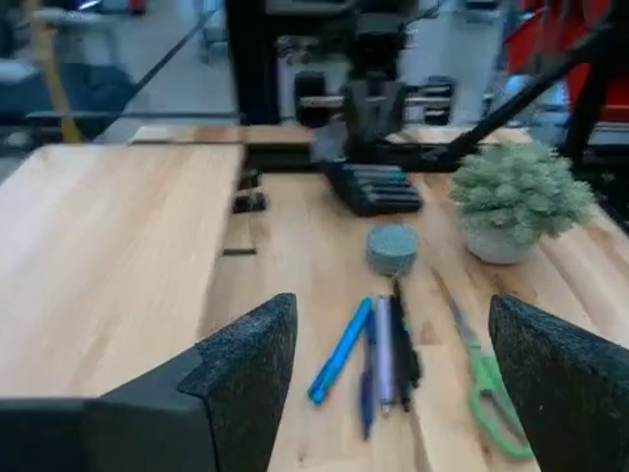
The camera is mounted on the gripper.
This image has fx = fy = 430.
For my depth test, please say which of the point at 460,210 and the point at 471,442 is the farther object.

point at 460,210

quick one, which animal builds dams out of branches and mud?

the beaver

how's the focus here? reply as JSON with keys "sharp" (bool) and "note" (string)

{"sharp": false, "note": "image is soft overall, background is blurry"}

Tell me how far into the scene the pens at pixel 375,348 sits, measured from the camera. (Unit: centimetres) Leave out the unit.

42.2

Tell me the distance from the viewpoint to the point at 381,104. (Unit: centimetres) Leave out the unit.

45.4

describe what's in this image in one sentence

A gripper's two dark fingers point over a light wooden table holding a few pens, green-handled scissors, a small potted plant, a round blue-grey object and a dark device, with a blurry room behind.

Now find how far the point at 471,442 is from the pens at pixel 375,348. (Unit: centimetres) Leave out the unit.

12.2

